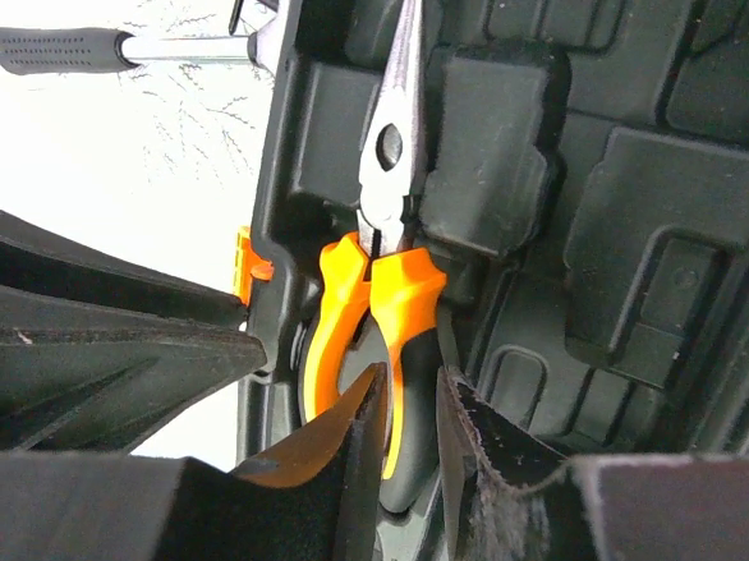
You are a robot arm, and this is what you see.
### in the frame, does the handle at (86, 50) sit left or right of the black case at (620, 216)?
left

### Within the camera frame, is the black case at (620, 216) situated up or down from the handle?
down

### The handle is fixed. To meet it, should the black case at (620, 216) go farther from the camera or closer to the camera? Reply with one of those two words.
farther

